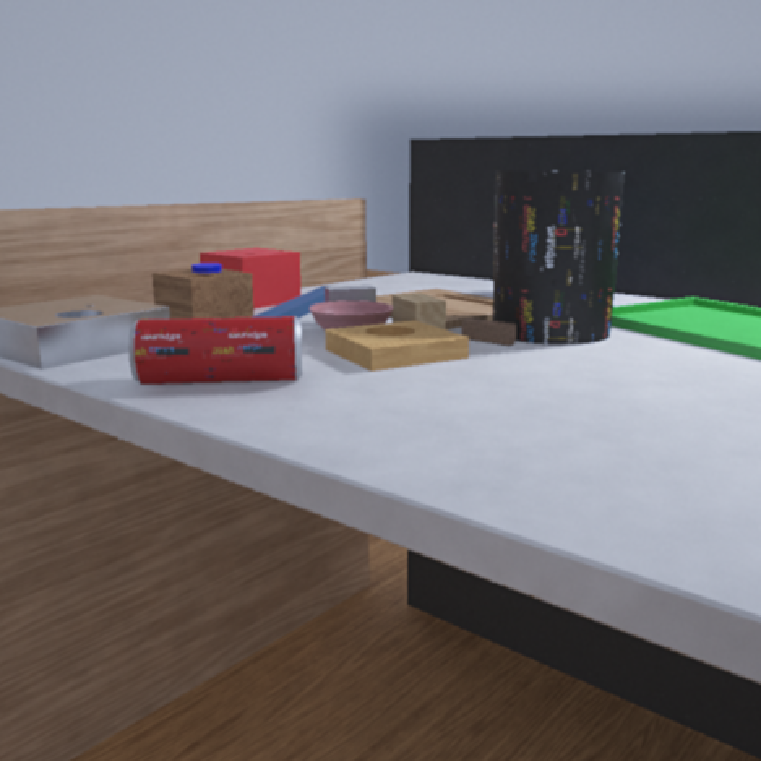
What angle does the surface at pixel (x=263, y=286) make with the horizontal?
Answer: 90 degrees
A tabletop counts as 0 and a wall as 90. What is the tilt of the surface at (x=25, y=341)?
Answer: 90 degrees
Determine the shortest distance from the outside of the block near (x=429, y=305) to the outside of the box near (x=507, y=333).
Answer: 21 mm
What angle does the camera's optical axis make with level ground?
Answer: 15 degrees
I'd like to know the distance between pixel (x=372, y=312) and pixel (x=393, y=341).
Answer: 165 mm
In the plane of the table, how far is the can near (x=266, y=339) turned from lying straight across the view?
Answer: 5 degrees
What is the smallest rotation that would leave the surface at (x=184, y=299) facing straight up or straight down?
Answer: 90 degrees
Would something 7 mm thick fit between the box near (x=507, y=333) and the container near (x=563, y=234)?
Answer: yes
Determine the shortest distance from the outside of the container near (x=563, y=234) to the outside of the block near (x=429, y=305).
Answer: 54 mm
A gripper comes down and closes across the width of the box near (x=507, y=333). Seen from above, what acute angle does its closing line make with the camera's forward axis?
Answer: 40 degrees
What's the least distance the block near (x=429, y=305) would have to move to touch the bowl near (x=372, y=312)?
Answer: 9 mm
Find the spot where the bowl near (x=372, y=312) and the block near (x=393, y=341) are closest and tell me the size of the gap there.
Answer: 14 mm
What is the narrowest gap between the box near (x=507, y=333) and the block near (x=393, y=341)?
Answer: 44 mm
